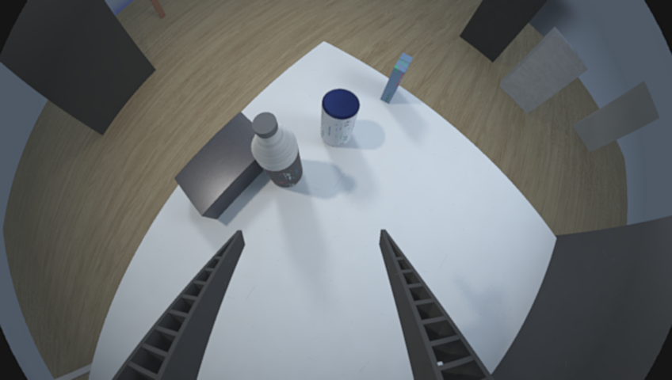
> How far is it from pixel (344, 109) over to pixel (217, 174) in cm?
25.3 cm
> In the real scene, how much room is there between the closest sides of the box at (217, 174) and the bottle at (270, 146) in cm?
0.6 cm
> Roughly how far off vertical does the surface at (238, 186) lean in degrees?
0°
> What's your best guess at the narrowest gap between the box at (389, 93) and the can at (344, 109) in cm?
11.4 cm
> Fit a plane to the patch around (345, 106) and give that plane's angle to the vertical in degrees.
90°
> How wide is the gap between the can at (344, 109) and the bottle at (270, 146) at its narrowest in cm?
7.0 cm
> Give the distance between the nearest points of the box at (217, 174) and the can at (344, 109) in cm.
9.7 cm
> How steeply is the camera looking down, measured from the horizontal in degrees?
77°
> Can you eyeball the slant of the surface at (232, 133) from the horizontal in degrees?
0°
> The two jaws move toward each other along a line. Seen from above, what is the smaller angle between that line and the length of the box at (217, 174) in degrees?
46°
